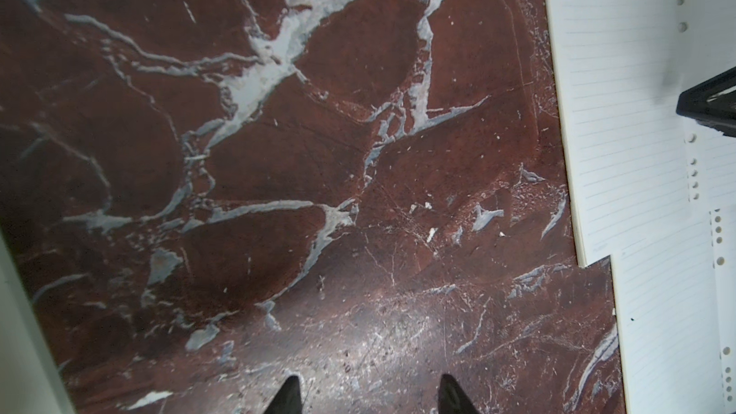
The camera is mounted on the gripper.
Question: Compared with the left side of the image, does the right side show less or more of the page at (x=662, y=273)? Format: JSON
Answer: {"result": "more"}

Question: In a per-half count of items, which half's total, left or right, does the notebook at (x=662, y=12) not add to? Format: JSON
Answer: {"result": "left"}

Question: Splitting the photo into two halves along a vertical line through the gripper, is the notebook found in the right or left part? Format: JSON
Answer: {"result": "right"}

